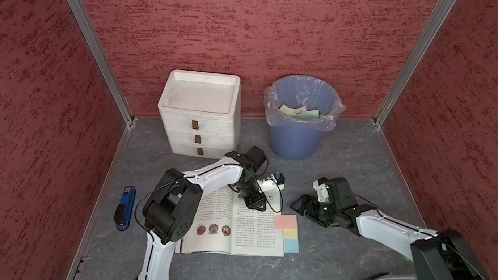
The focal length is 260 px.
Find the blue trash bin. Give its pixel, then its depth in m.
(295, 139), 0.983 m
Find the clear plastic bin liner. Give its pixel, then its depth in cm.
(295, 100), 106.3 cm
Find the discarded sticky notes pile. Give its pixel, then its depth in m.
(300, 112), 1.061 m
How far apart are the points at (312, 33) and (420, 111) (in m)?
0.509
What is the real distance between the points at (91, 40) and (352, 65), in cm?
99.1
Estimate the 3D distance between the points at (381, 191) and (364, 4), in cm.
66.6
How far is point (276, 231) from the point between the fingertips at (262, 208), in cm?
8.7
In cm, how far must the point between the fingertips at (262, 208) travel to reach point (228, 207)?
11.9
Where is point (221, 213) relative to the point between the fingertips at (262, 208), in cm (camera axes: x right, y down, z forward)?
-14.1, 1.1, -2.5
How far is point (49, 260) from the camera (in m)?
0.768
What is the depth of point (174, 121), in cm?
94.2
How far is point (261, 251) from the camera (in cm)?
85.5
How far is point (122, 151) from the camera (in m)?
1.146
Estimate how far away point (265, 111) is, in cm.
94.0
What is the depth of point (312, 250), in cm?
85.7
